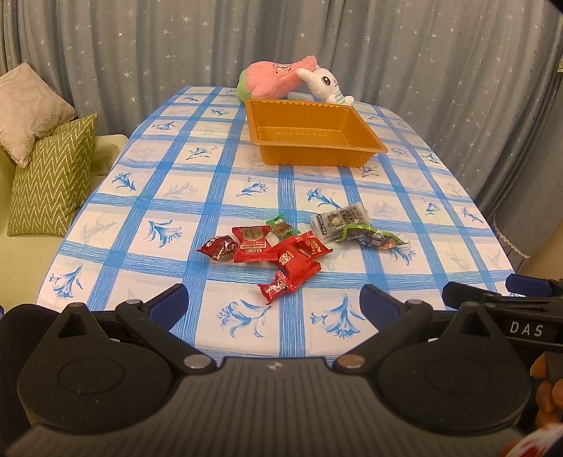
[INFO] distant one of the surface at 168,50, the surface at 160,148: The surface at 168,50.
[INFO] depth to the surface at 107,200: 379 millimetres.
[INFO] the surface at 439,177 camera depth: 559 millimetres.
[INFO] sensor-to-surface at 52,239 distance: 657 millimetres.
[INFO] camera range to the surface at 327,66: 831 millimetres.
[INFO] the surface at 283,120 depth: 599 millimetres.
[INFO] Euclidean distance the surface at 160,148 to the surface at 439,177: 659 millimetres.
